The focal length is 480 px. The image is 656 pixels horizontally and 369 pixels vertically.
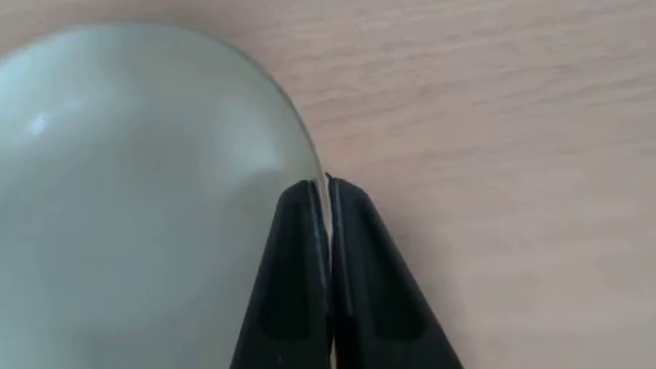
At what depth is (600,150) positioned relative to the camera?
0.511 ft

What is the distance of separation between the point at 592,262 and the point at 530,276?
1.8cm

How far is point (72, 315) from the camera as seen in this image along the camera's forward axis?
0.147 meters

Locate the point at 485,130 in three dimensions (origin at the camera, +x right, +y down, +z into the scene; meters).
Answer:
(0.051, -0.018, 0.160)

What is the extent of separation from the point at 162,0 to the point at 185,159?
8.0 cm

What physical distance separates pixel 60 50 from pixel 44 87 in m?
0.015

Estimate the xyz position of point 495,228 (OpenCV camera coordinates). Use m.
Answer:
(0.051, 0.014, 0.150)

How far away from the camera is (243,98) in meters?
0.153

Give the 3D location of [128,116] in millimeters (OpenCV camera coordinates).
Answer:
(-70, -24, 161)

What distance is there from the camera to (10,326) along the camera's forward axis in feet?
0.481

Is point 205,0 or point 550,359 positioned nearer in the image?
point 550,359

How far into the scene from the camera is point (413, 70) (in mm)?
169

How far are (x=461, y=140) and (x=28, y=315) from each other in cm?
15.5

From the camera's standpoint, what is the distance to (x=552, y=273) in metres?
0.145

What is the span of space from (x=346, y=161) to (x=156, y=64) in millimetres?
72

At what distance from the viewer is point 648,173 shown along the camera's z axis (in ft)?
0.499

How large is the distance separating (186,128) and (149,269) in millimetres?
49

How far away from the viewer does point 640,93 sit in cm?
16.0

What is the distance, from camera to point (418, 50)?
171mm
